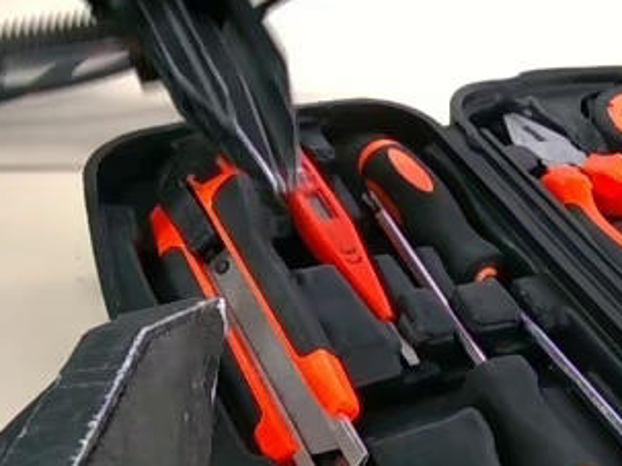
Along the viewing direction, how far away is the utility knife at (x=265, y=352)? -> I'd estimate 23 cm.
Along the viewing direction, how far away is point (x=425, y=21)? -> I'd estimate 49 cm.
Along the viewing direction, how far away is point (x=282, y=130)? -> I'd estimate 23 cm.
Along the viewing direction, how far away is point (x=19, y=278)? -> I'd estimate 29 cm.
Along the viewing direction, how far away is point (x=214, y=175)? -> I'd estimate 29 cm.
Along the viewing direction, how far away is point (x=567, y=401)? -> I'd estimate 23 cm.
